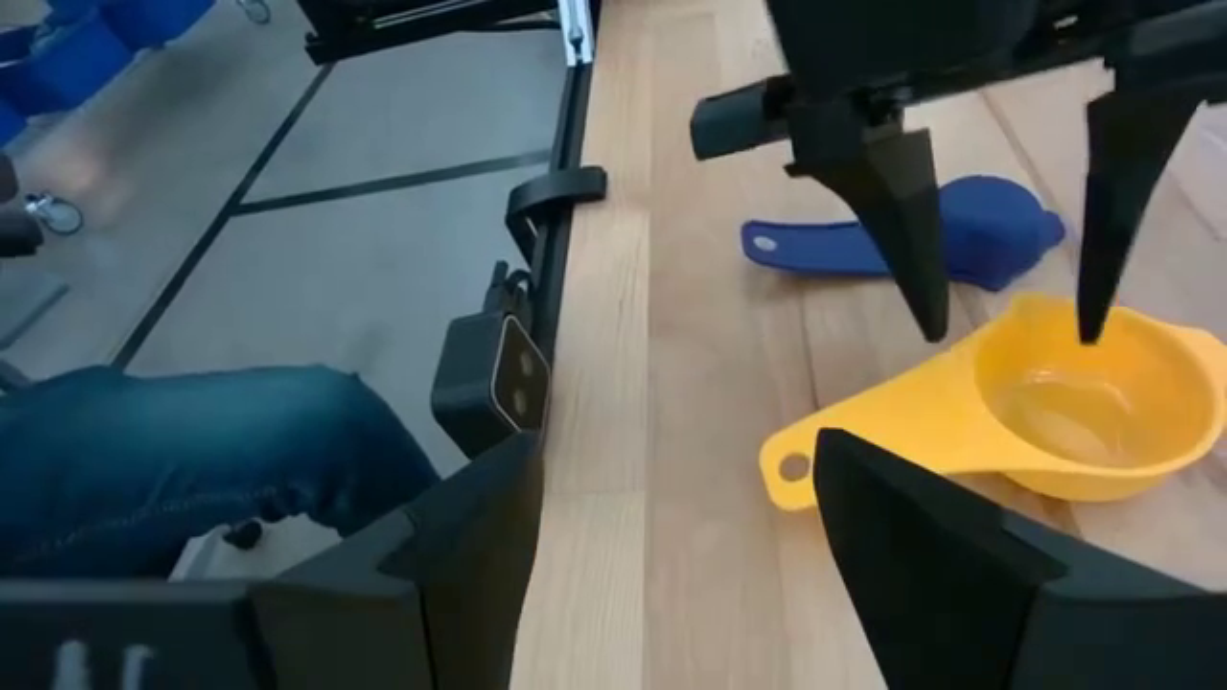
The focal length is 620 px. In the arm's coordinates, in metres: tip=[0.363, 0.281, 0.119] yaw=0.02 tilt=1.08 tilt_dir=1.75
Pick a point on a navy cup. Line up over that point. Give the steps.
Navy cup: at (959, 229)
Going straight down, the gripper lands at: (759, 633)
Error right in the image ≈ 0.105 m
Error up in the image ≈ 0.145 m
Image right, in the arm's axes = (cos(yaw), sin(yaw)) = (cos(0.02), sin(0.02)) = (1.000, 0.020)
Image up, in the arm's axes = (-sin(yaw), cos(yaw)) = (-0.020, 1.000)
Move = error right × image right + error up × image up = 0.105 × (1.000, 0.020) + 0.145 × (-0.020, 1.000) = (0.102, 0.147) m
Target = tip + move = (0.363, 0.281) + (0.102, 0.147) = (0.465, 0.428) m
Length of the move = √(0.102² + 0.147²) = 0.179 m
Lined up before the move (within 0.02 m)? 0.179 ≥ 0.02, so no
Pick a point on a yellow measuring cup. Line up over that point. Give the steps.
Yellow measuring cup: at (1074, 414)
Going straight down, the gripper lands at: (759, 633)
Error right in the image ≈ 0.116 m
Error up in the image ≈ 0.062 m
Image right, in the arm's axes = (cos(yaw), sin(yaw)) = (cos(0.02), sin(0.02)) = (1.000, 0.020)
Image up, in the arm's axes = (-sin(yaw), cos(yaw)) = (-0.020, 1.000)
Move = error right × image right + error up × image up = 0.116 × (1.000, 0.020) + 0.062 × (-0.020, 1.000) = (0.115, 0.064) m
Target = tip + move = (0.363, 0.281) + (0.115, 0.064) = (0.478, 0.345) m
Length of the move = √(0.115² + 0.064²) = 0.132 m
Lined up before the move (within 0.02 m)? 0.132 ≥ 0.02, so no
